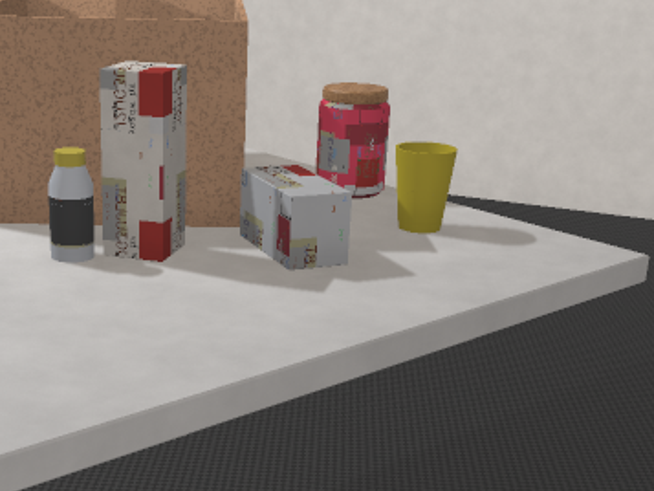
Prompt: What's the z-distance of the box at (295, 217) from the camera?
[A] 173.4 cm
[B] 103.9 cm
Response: B

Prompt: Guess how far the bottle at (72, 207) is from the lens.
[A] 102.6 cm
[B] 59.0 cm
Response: A

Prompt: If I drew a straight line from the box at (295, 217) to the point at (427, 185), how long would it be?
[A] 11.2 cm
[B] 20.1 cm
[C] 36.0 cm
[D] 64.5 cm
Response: B

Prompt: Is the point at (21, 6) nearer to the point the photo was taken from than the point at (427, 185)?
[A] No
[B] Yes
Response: A

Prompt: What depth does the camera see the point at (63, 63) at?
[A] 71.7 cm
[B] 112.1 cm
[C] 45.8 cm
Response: B

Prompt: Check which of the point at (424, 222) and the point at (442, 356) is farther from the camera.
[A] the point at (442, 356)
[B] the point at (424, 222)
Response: A

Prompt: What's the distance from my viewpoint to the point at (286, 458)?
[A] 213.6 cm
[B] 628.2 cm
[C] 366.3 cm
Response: A

